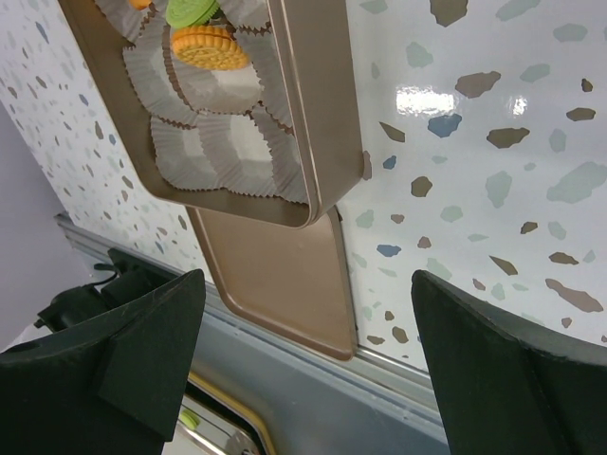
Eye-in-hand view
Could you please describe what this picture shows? An open, brownish-grey box with pleated paper cups and a few orange and green cookie-like items sits on a speckled white surface, with a matching flat lid-like piece beside it near the surface's edge and dark gripper fingers in the foreground.
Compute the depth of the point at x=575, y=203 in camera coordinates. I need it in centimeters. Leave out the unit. 18.6
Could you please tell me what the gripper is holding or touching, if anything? Nothing, it appears empty.
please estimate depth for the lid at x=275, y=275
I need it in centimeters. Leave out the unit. 37.7
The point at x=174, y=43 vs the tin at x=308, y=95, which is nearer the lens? tin at x=308, y=95
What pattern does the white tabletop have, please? Brown and grey-green terrazzo-like speckles
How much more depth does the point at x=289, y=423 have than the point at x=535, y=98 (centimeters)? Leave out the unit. 40.3
